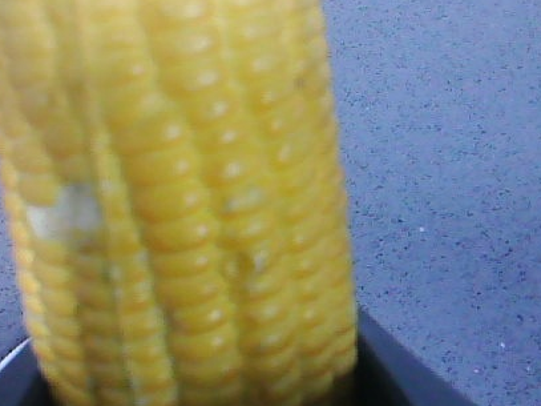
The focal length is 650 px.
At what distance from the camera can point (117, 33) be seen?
76mm

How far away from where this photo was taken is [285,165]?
8.6cm

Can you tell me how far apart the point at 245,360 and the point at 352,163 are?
1.258 ft

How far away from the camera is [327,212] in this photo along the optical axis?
0.09 m

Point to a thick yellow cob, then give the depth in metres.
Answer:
(178, 165), 0.082 metres

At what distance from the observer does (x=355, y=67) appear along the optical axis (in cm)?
50.7

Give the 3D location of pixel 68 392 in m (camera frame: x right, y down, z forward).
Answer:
(-0.029, 0.027, 0.093)

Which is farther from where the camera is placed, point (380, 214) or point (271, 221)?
point (380, 214)

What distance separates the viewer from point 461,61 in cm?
51.4

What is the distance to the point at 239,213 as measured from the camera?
0.282ft

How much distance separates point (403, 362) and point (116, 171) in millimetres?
49

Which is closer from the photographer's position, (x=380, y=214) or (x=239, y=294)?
(x=239, y=294)

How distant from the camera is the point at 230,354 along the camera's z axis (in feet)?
0.30

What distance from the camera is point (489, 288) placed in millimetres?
429

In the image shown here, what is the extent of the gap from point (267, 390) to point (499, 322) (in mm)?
356

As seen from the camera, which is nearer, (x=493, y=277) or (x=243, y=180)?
(x=243, y=180)

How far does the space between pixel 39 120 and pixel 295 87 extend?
3.2 cm

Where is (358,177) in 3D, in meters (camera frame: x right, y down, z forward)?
(0.060, -0.017, 0.461)
